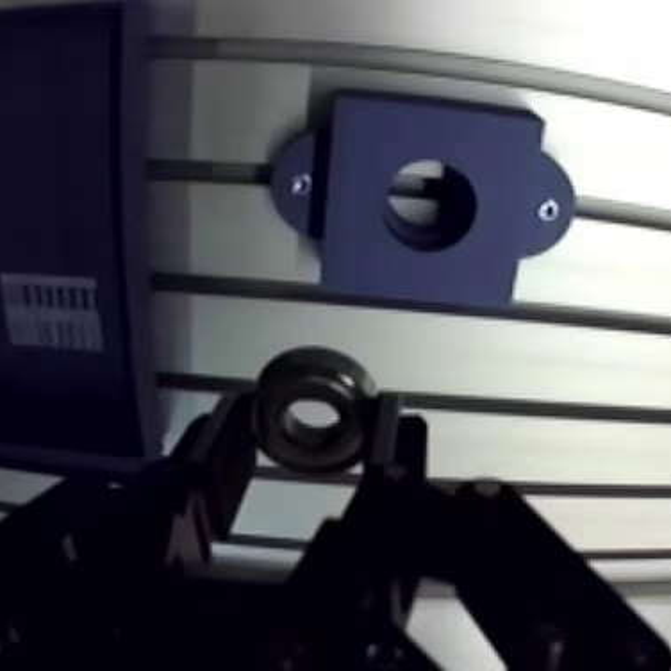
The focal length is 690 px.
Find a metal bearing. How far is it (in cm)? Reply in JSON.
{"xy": [309, 373], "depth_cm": 16.9}
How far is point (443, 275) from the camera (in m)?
0.259
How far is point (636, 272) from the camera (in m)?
0.291
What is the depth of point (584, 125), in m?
0.258
